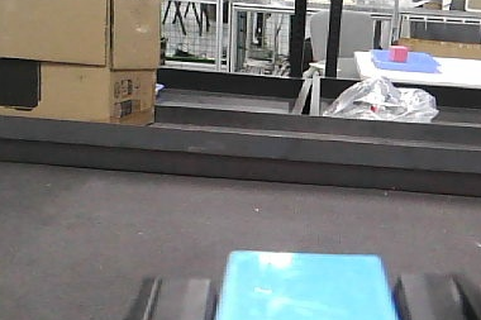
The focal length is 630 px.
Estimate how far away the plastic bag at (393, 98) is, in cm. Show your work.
Actual size ≈ 25.9 cm
Opposite edges: (339, 96), (435, 101)
Apparent size = √((435 − 339)² + (101 − 96)²) = 96 px
Depth = focal length × actual size ÷ apparent size = 630 × 25.9 ÷ 96 = 170.0 cm
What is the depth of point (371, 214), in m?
0.894
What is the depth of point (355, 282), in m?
0.106
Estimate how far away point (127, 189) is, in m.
0.929
